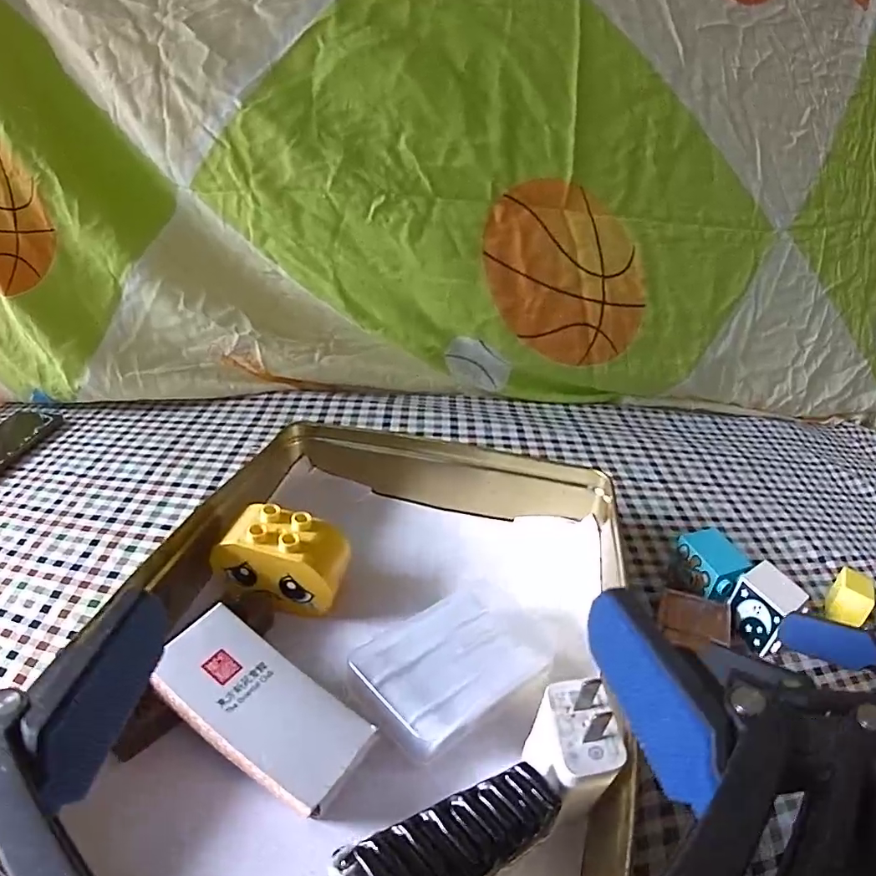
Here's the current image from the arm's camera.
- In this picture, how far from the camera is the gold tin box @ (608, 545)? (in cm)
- 23.3 cm
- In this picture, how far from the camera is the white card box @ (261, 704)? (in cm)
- 15.5 cm
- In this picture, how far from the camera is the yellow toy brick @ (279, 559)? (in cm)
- 22.1 cm
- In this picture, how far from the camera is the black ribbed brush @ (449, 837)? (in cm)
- 10.7 cm
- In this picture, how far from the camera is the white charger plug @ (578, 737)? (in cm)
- 13.0 cm
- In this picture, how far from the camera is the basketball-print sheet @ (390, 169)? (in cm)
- 35.0 cm
